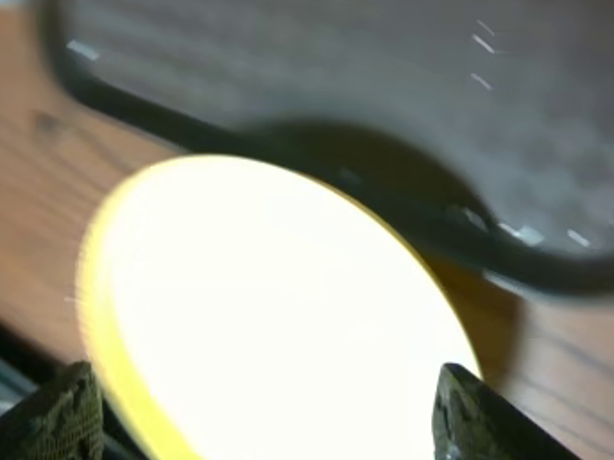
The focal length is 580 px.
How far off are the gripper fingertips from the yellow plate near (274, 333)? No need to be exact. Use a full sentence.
The separation between the fingertips and the yellow plate measures 168 millimeters.
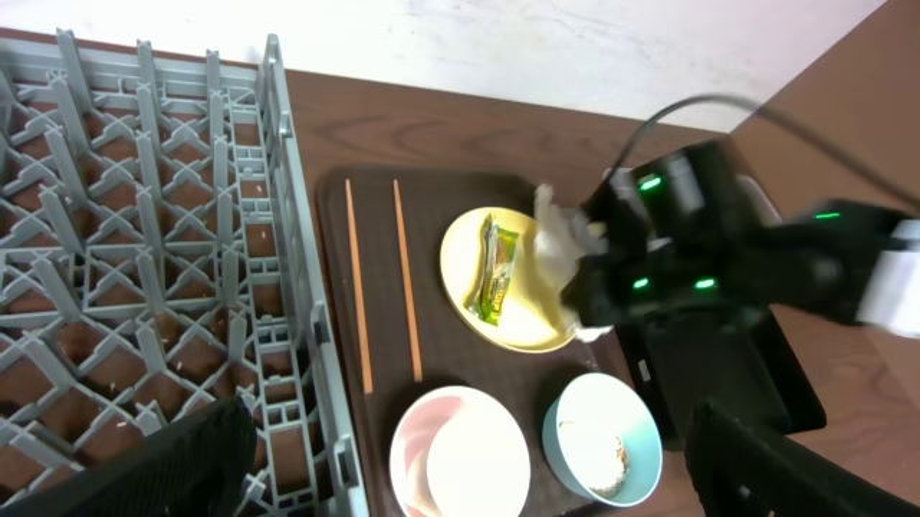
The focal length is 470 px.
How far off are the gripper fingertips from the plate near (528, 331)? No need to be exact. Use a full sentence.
The separation between the fingertips and the plate near (528, 331) measures 429 millimeters.
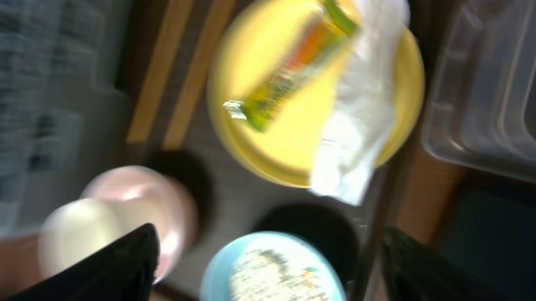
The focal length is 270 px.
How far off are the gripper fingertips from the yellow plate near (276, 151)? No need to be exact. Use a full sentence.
The separation between the fingertips and the yellow plate measures 177 millimeters.
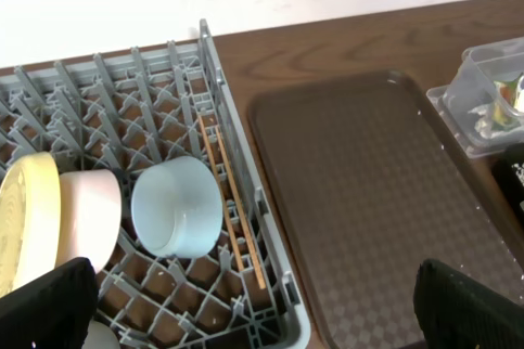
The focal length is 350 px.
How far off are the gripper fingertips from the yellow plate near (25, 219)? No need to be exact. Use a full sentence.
The separation between the fingertips and the yellow plate measures 281 millimeters.
